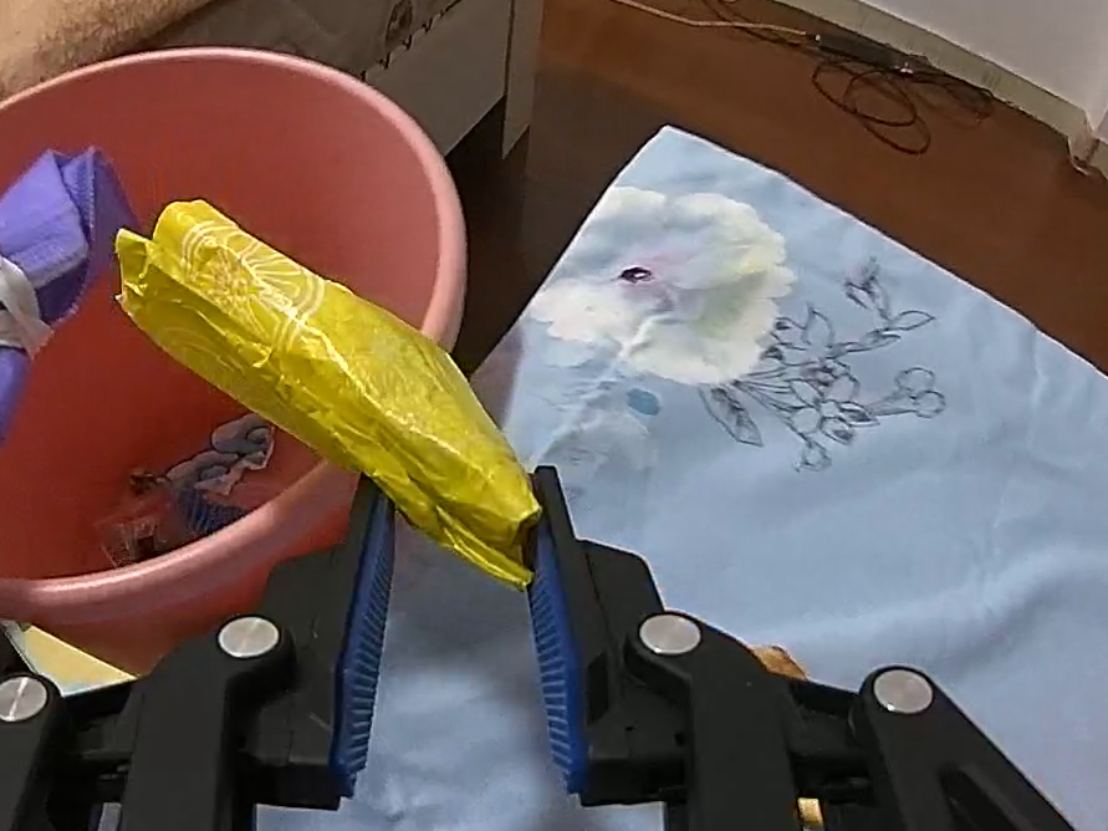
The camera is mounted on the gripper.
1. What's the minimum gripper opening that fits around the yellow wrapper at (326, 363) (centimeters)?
2.6 centimeters
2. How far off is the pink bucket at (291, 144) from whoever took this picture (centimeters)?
29.2 centimeters
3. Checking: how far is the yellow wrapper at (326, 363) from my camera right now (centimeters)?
11.6 centimeters
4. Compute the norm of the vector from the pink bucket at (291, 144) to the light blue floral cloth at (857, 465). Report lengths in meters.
0.235 meters
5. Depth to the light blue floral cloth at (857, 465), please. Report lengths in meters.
0.211 meters
